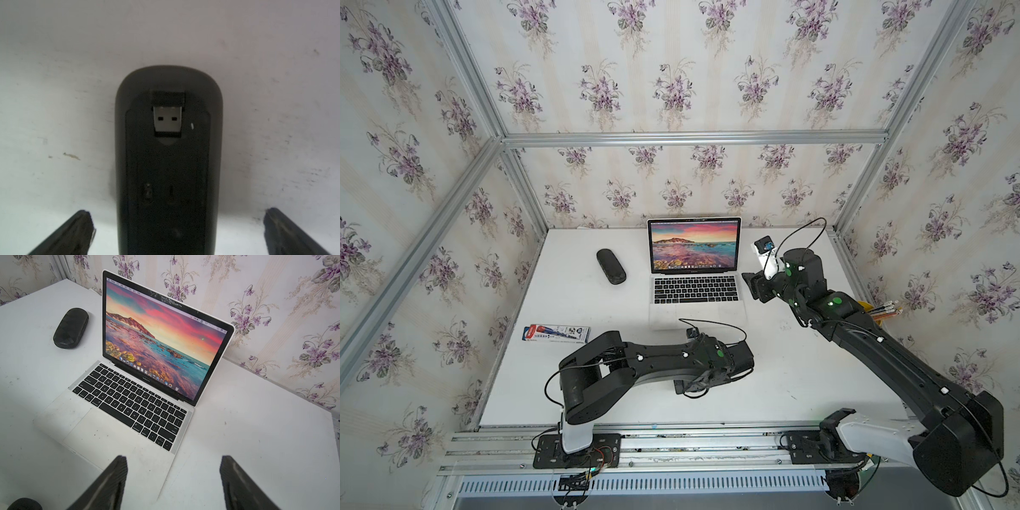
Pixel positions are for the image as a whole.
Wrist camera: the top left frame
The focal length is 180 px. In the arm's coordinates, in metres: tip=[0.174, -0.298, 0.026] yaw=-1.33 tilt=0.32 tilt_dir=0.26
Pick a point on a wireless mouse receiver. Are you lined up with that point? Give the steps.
Wireless mouse receiver: at (167, 120)
Spot straight below the gripper: (179, 217)
Gap right in the image ≈ -0.004 m
Gap up in the image ≈ 0.049 m
Image right, in the arm's axes = (cos(yaw), sin(yaw)) = (cos(-1.33), sin(-1.33)) = (0.238, -0.971)
Image up, in the arm's axes = (-sin(yaw), cos(yaw)) = (0.971, 0.238)
Move = gap right · image right + gap up · image up = -0.004 · (0.238, -0.971) + 0.049 · (0.971, 0.238) = (0.047, 0.016) m
Goal = tip + move = (0.174, -0.298) + (0.047, 0.016) = (0.221, -0.282) m
Length of the move = √(0.047² + 0.016²) = 0.050 m
Lined up (within 0.02 m)? 0.050 ≥ 0.02, so no
